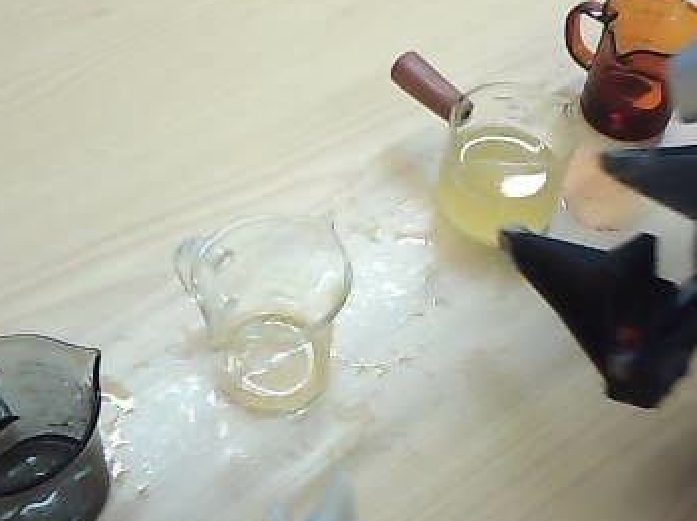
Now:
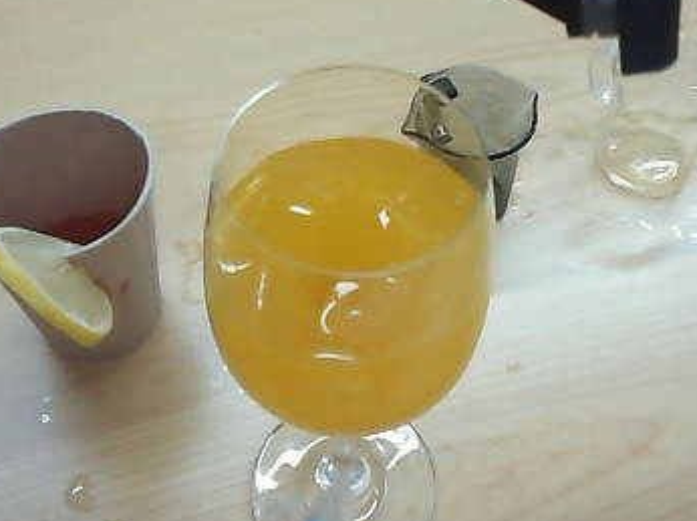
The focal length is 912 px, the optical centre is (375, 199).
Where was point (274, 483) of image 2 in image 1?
out of view
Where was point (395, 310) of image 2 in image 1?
out of view
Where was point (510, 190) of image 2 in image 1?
[105, 471]
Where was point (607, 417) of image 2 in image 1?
out of view
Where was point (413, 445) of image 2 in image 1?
out of view
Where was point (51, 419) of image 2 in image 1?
out of view
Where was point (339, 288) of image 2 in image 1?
out of view
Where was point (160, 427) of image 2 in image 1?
out of view
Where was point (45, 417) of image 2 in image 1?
out of view
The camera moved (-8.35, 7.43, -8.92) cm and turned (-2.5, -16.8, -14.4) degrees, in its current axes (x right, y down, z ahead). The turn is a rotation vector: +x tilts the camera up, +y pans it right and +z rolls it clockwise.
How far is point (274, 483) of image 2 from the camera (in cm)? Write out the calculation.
Match in image 1: out of view, so can't triangulate
Depth ≈ 36.7 cm
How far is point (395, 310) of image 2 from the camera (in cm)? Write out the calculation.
Match in image 1: out of view, so can't triangulate
Depth ≈ 21.1 cm
